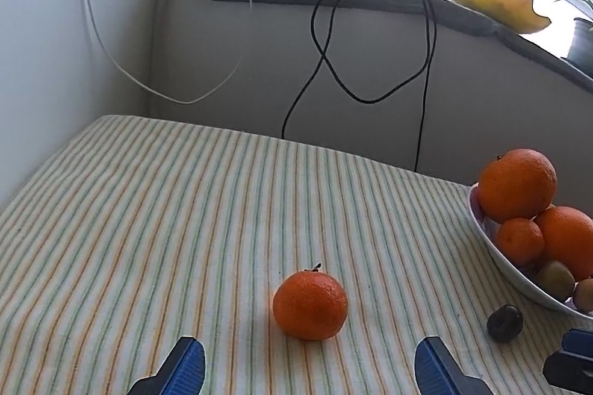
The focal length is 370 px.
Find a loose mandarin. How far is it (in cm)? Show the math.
Location: (310, 306)
Opposite edges: (284, 280), (337, 333)
Span in the image = sqrt((337 - 284)^2 + (333 - 280)^2) = 75 px
Physical span: about 3.7 cm
Depth = focal length * physical span / span in the image = 370 * 3.7 / 75 = 18.3 cm
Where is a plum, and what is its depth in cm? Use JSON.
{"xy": [504, 323], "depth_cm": 21.0}
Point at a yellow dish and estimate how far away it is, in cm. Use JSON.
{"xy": [495, 5], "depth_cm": 41.6}
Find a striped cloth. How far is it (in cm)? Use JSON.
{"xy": [137, 237], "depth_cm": 21.3}
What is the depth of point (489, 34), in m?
0.429
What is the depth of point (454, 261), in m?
0.272
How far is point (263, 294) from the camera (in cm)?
20.6
